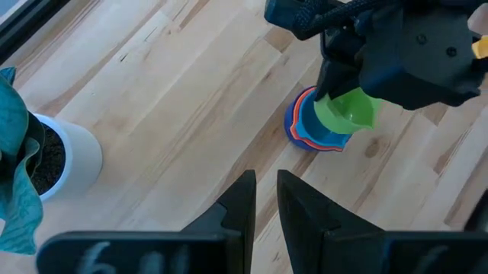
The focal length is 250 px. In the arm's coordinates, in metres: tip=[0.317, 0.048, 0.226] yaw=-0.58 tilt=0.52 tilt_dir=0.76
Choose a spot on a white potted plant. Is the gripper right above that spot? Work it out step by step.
White potted plant: at (49, 148)
Where the gripper would land: (231, 179)
Offset right in the picture ≈ -0.196 m
Offset up in the picture ≈ 0.032 m
Picture right, in the arm's axes = (cos(yaw), sin(yaw)) = (cos(-0.58), sin(-0.58)) = (0.836, -0.548)
Picture up, in the arm's axes = (-sin(yaw), cos(yaw)) = (0.548, 0.836)
Move = offset right × picture right + offset up × picture up = -0.196 × (0.836, -0.548) + 0.032 × (0.548, 0.836) = (-0.146, 0.134) m
Goal = tip + move = (0.317, 0.048) + (-0.146, 0.134) = (0.171, 0.182) m
Distance to move = √((-0.146)² + 0.134²) = 0.198 m
Lined up (within 0.02 m)? 0.198 ≥ 0.02, so no
